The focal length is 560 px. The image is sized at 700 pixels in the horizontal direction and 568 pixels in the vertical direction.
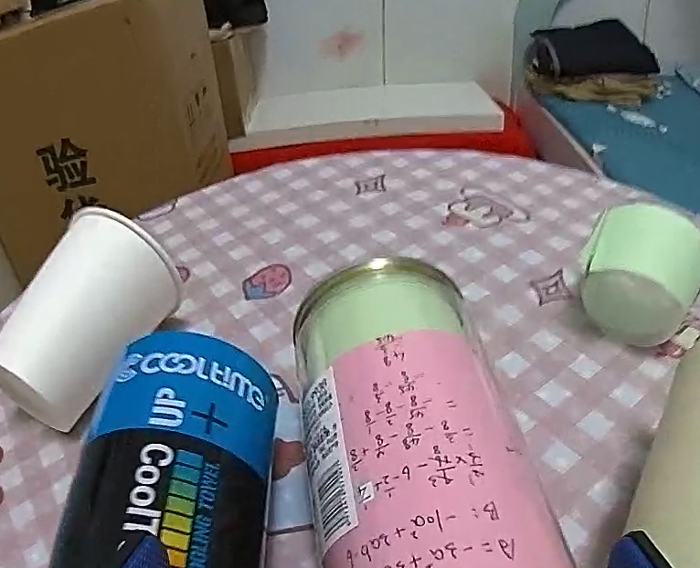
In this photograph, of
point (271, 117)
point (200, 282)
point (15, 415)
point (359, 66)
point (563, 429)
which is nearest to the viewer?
point (563, 429)

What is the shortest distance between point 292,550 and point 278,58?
1554 millimetres

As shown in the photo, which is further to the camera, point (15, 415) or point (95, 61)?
point (95, 61)

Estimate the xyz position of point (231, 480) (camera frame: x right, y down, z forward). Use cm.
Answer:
(-3.4, 5.4, 14.8)

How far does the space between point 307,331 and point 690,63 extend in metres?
1.865

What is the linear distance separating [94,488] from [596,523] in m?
0.169

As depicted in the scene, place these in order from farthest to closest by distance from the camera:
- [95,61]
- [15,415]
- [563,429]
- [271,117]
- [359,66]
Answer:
1. [359,66]
2. [271,117]
3. [95,61]
4. [15,415]
5. [563,429]

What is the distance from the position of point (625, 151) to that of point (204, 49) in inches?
35.36

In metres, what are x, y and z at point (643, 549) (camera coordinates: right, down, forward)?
(0.056, 0.049, 0.088)

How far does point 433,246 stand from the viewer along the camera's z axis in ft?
1.061

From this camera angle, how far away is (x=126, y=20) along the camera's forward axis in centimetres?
76.8

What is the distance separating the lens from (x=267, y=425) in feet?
0.589

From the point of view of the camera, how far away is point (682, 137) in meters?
1.153

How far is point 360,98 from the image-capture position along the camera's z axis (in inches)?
58.58

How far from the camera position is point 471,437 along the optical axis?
13.8cm

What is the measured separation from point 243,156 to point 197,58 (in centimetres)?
32.7

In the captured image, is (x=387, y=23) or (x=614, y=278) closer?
(x=614, y=278)

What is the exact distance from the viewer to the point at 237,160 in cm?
131.6

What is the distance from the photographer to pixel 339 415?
15.4 centimetres

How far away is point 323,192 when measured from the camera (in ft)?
1.269

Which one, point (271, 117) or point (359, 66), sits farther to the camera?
point (359, 66)

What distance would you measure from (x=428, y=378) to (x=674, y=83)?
72.02 inches

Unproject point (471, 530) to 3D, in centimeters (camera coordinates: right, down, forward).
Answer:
(2.7, 5.5, 11.5)
